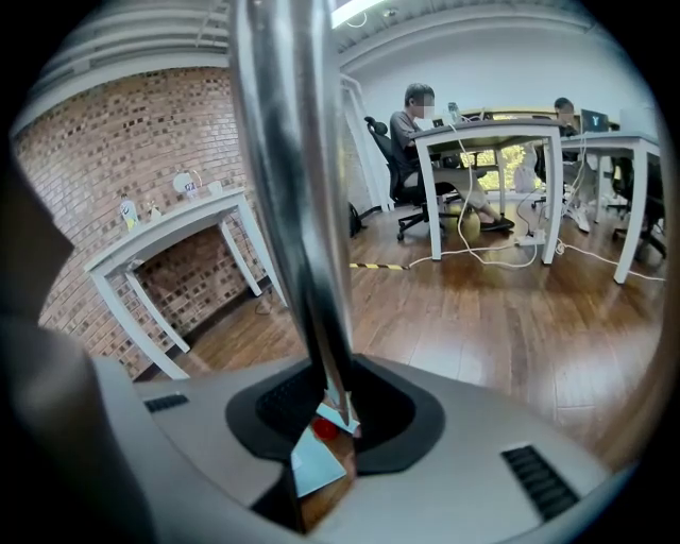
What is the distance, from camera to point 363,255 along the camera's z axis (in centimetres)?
137.5

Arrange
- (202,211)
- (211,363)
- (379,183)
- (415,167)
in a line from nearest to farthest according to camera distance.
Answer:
1. (202,211)
2. (211,363)
3. (415,167)
4. (379,183)

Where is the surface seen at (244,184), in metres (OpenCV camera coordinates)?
(-0.841, -0.758, 1.217)

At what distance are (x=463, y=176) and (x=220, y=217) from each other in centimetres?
172.3

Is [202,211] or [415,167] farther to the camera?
[415,167]

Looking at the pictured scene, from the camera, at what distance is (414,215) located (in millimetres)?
1523

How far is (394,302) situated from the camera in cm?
76.3

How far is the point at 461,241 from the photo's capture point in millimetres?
1045

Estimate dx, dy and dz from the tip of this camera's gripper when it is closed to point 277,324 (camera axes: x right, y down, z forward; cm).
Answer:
(-35.2, 27.8, 77.6)

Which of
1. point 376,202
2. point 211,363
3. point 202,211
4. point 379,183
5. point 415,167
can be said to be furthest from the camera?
point 376,202

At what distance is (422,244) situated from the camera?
1210mm

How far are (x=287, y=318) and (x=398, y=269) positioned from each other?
0.769 m

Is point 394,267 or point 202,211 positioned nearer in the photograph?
point 202,211

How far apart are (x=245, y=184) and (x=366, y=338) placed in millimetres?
1537

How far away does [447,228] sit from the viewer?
4.346 ft

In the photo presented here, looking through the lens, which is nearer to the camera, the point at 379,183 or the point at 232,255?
the point at 232,255

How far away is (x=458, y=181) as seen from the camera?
0.942m

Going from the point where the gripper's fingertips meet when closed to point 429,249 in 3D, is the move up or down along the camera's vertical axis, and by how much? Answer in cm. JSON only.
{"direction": "up", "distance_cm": 20.1}

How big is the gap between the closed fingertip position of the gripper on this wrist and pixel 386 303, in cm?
72.2

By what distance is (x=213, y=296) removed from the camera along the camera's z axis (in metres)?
1.069

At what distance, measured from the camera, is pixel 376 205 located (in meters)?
3.022

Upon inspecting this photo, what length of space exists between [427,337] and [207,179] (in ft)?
5.737

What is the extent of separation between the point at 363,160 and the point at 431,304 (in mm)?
3011

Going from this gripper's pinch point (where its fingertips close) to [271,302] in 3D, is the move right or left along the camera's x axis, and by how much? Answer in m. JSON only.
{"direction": "left", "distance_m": 0.499}

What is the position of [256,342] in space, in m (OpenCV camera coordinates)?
(-0.457, 0.414, 0.788)

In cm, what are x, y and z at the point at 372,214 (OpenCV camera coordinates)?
(64.6, -104.3, 292.6)

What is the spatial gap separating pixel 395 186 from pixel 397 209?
1.502m
